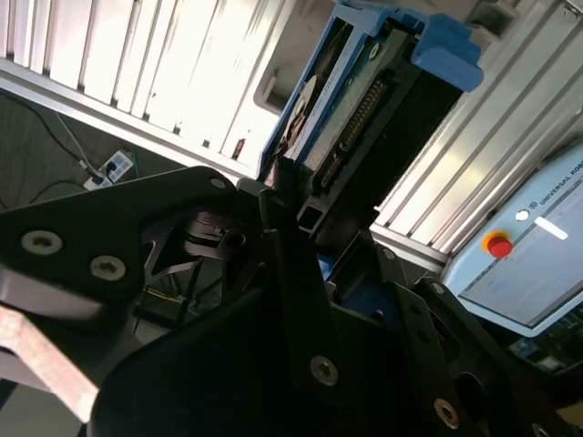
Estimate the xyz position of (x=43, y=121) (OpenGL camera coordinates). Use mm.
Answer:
(-908, 351, -1316)

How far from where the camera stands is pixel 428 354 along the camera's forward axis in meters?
0.08

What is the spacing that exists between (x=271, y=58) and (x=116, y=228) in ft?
1.24

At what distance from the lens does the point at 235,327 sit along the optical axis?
73mm

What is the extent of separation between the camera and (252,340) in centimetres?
7.2

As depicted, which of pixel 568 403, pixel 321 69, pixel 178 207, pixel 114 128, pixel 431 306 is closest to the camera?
pixel 178 207

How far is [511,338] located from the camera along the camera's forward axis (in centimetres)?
176.3

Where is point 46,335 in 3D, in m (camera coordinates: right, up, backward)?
(-0.042, -0.020, -0.061)

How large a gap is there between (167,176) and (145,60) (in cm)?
38.3

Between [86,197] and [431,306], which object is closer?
[86,197]

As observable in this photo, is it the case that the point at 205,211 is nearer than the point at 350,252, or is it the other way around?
the point at 205,211

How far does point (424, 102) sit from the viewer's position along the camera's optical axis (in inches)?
4.10

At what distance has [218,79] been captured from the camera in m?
0.43

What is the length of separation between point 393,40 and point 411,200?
43.0 cm

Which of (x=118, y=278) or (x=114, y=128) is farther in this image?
(x=114, y=128)

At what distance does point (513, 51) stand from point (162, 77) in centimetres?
40.6

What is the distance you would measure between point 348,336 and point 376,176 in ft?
0.18

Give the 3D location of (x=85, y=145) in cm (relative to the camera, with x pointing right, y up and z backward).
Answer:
(-77.4, 27.1, -135.7)

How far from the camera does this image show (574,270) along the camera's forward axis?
1.747 feet

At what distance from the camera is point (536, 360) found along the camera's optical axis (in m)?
1.84

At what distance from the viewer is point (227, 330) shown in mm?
71

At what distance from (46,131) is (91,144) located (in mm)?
166

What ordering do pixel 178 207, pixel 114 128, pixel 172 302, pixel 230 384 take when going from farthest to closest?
pixel 172 302 > pixel 114 128 > pixel 178 207 > pixel 230 384
